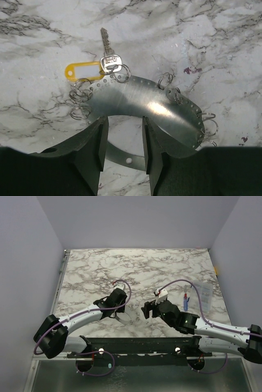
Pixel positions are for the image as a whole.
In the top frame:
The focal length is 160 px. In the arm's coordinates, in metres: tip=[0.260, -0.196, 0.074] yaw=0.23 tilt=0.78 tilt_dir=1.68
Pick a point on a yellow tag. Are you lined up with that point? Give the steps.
Yellow tag: at (84, 71)
Where the gripper would land if it went straight down: (121, 110)
Gap right in the picture ≈ -0.046 m
Gap up in the picture ≈ 0.049 m
Picture right, in the arm's axes = (cos(yaw), sin(yaw)) = (cos(0.23), sin(0.23)) = (0.974, 0.228)
Picture up, in the arm's axes = (-sin(yaw), cos(yaw)) = (-0.228, 0.974)
Move = gap right * picture right + gap up * picture up = -0.046 * (0.974, 0.228) + 0.049 * (-0.228, 0.974) = (-0.056, 0.037) m
Target = tip + move = (0.260, -0.196) + (-0.056, 0.037) = (0.204, -0.159) m
Distance to move = sqrt((-0.056)^2 + 0.037^2) = 0.067 m
Lined up (within 0.02 m)? 0.067 >= 0.02, so no
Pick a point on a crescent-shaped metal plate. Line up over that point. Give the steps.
Crescent-shaped metal plate: at (135, 100)
Where the gripper would land if it went straight down: (121, 110)
Gap right in the picture ≈ 0.017 m
Gap up in the picture ≈ 0.012 m
Picture right, in the arm's axes = (cos(yaw), sin(yaw)) = (cos(0.23), sin(0.23)) = (0.974, 0.228)
Picture up, in the arm's axes = (-sin(yaw), cos(yaw)) = (-0.228, 0.974)
Move = gap right * picture right + gap up * picture up = 0.017 * (0.974, 0.228) + 0.012 * (-0.228, 0.974) = (0.014, 0.016) m
Target = tip + move = (0.260, -0.196) + (0.014, 0.016) = (0.274, -0.180) m
Distance to move = sqrt(0.014^2 + 0.016^2) = 0.021 m
Lined up to begin with (within 0.02 m)? 0.021 >= 0.02, so no
